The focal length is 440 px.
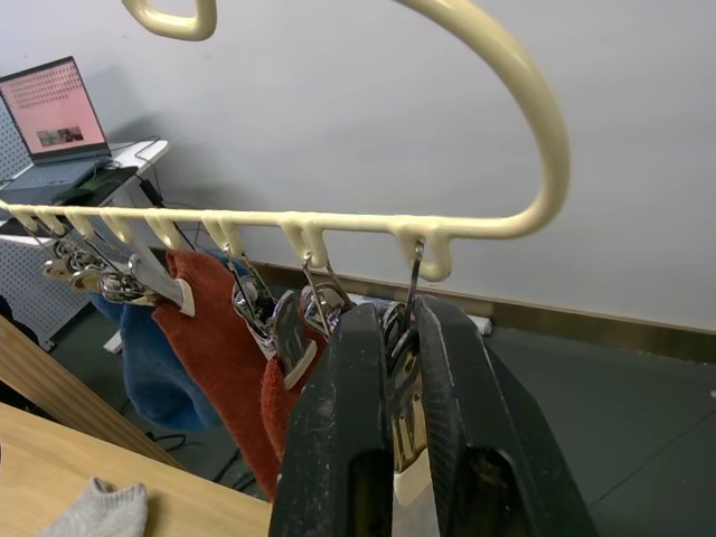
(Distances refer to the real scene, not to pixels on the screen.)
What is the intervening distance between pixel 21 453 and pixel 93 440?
0.094 metres

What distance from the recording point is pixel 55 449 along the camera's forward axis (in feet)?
1.482

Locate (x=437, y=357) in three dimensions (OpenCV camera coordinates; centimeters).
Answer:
(1.4, 1.6, 7.6)

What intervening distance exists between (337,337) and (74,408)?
66.2 cm

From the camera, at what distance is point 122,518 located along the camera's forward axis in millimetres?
365

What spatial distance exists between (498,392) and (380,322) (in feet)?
0.104

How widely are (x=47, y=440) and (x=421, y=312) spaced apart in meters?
0.539

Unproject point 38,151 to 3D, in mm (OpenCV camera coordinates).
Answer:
(-953, -340, 1295)

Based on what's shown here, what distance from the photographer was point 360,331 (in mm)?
82

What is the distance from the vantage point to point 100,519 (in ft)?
1.218

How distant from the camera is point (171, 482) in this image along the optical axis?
379mm

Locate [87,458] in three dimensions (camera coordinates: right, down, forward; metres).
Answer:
(-0.266, 0.189, 0.428)

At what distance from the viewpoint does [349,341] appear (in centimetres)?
7.8

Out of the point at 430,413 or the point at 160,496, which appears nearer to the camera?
the point at 430,413

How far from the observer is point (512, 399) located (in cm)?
6.6

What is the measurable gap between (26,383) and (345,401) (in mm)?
635

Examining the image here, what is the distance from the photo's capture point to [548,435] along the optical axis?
0.207 ft

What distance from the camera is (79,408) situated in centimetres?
59.7
